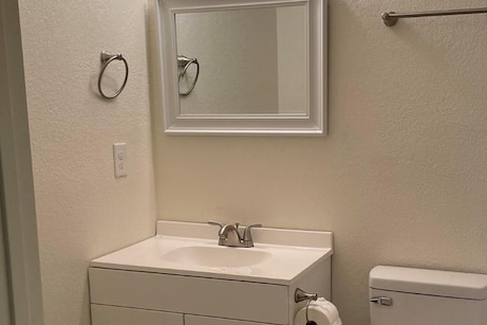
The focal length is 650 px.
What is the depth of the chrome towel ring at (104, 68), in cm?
240.2
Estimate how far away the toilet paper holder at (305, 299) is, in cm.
223.0
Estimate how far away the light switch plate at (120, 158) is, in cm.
254.5
